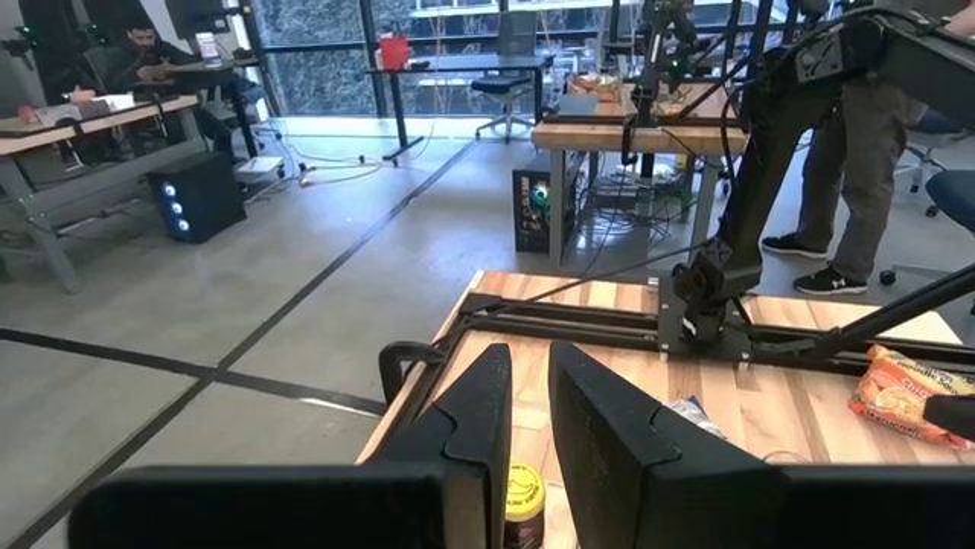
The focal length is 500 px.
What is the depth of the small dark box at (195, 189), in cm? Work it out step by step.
True size ≈ 52.2 cm
Opposite edges: (184, 159), (212, 234)
Size in the image = sqrt((212 - 184)^2 + (234 - 159)^2) = 80 px
Depth = focal length * true size / size in the image = 500 * 52.2 / 80 = 326.2 cm
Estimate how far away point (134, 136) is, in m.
3.321
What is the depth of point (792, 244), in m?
2.533
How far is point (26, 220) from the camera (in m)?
2.603
